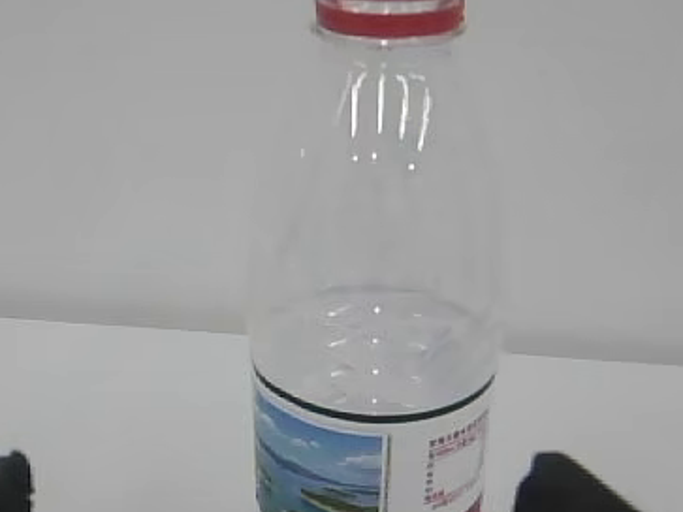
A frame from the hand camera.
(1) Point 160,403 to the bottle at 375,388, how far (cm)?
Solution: 24.0cm
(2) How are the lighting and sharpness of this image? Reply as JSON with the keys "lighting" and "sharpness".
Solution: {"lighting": "bright and even, with small reflections on the plastic", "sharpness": "slightly soft"}
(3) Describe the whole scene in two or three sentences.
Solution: A clear plastic bottle with a red band at its top and a printed label stands in the middle of the view. Behind it are a plain white surface and a pale wall. Dark shapes, probably the gripper's fingers, show at the lower left and lower right edges.
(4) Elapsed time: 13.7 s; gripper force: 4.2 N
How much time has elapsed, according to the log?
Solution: 13.7 s
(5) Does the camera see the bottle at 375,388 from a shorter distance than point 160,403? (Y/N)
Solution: Y
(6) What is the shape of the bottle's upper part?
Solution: Rounded, tapering toward the neck
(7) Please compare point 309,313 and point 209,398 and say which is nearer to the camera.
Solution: point 309,313
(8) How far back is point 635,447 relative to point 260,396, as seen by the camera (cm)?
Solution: 17.9cm
